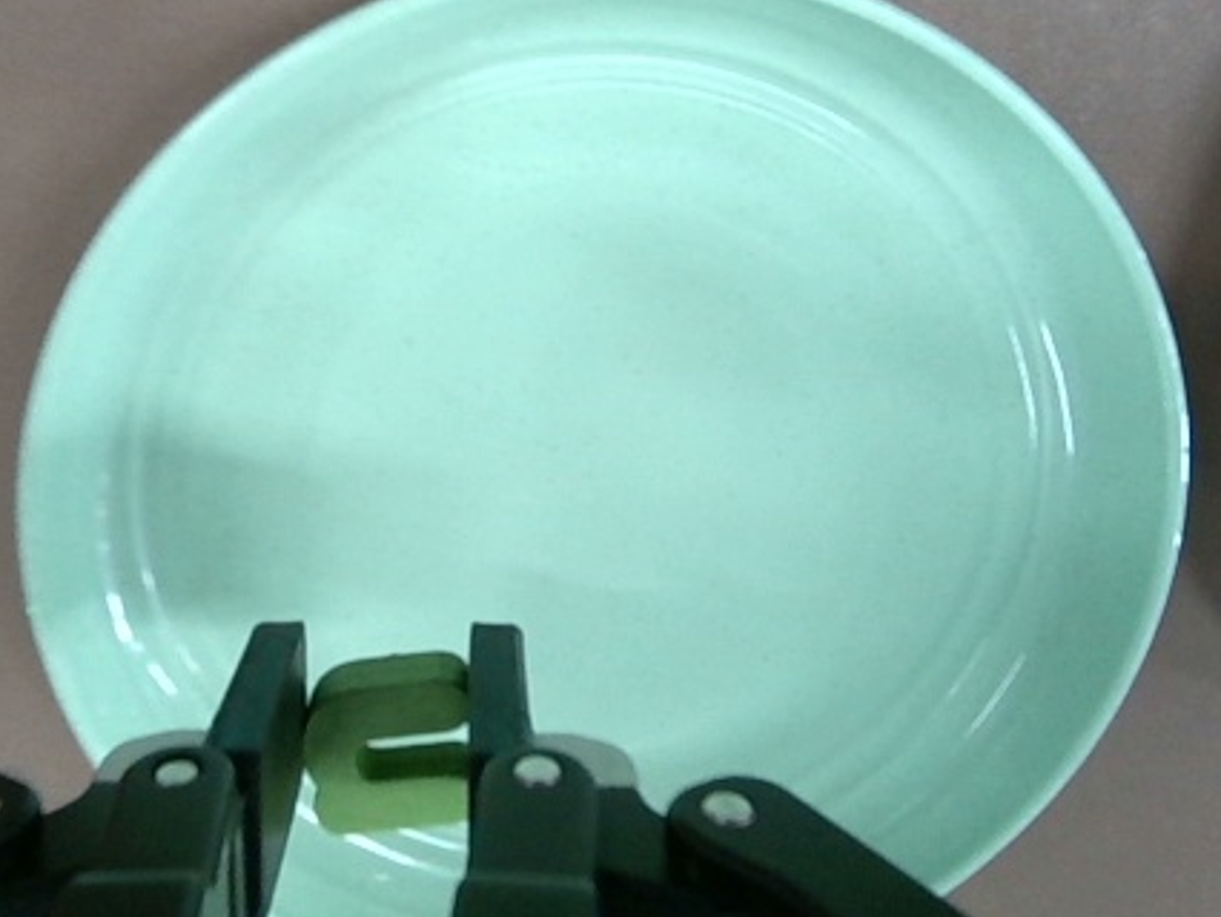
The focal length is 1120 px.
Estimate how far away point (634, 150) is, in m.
0.191
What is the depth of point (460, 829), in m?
0.225
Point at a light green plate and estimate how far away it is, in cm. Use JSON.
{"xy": [677, 359], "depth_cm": 20.3}
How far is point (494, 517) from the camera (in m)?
0.211
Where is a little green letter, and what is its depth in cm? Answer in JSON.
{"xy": [385, 740], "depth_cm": 14.8}
